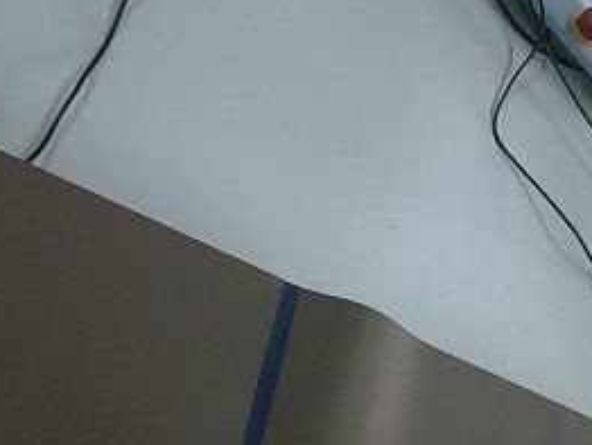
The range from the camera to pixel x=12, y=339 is 49.8 centimeters.
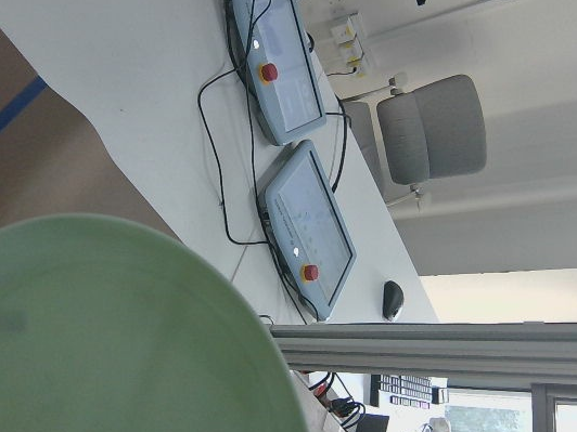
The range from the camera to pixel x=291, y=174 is 89.6 centimeters.
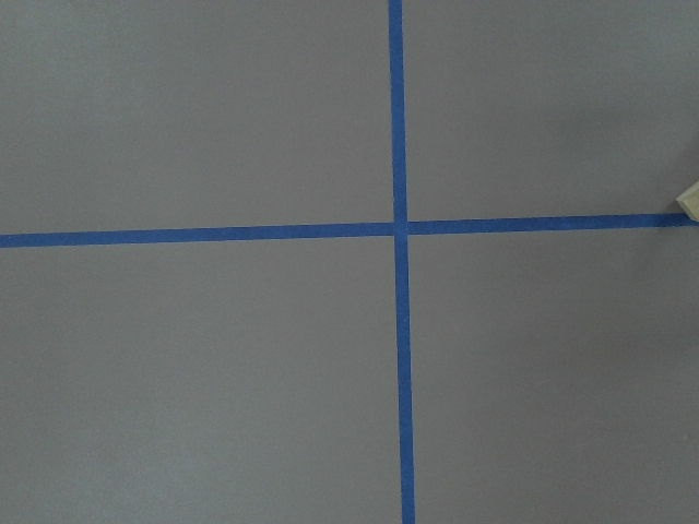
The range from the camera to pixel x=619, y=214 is 36.5 centimeters.
